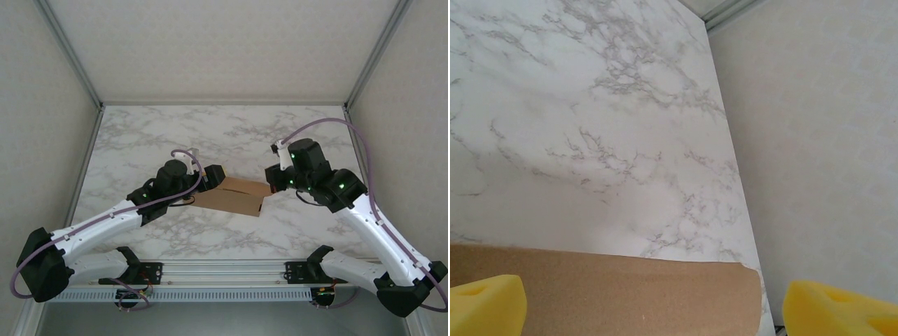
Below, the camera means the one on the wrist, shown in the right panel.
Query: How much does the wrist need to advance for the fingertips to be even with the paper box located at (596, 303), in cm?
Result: 2.1 cm.
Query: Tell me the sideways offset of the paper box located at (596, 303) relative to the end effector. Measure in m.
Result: Left 0.023 m.
